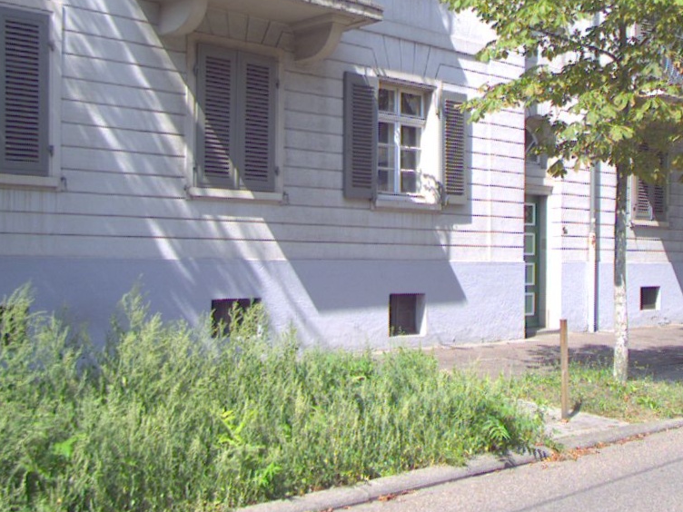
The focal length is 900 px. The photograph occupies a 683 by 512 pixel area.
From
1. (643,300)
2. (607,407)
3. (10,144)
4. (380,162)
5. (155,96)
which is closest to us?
(607,407)

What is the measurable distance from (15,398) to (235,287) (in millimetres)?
5555

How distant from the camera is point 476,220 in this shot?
559 inches

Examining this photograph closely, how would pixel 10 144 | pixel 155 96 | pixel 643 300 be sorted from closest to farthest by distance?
pixel 10 144, pixel 155 96, pixel 643 300

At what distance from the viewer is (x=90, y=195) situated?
32.6ft

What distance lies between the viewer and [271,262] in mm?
11521

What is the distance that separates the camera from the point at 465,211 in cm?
1403

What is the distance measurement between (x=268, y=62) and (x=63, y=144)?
2997 millimetres

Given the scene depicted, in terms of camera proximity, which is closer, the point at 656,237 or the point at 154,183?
the point at 154,183

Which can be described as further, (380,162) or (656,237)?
(656,237)

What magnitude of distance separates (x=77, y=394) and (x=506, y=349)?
807 centimetres

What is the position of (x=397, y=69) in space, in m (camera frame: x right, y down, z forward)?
(0.81, -2.59, 13.03)

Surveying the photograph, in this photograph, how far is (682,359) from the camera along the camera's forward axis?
40.7ft

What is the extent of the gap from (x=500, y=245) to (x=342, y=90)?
396 cm

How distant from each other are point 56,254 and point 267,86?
3514 mm

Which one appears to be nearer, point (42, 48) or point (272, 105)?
point (42, 48)

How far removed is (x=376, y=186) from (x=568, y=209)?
5.08m

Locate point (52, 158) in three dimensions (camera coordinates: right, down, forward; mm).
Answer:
(-3093, -1005, 9605)

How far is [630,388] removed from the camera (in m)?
9.20

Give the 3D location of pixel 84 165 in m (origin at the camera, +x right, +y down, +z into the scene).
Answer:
(-2.83, -0.96, 9.89)

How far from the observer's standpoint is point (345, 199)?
12.4 m

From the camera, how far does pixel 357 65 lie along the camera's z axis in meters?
12.5

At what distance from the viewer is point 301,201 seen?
1189 centimetres
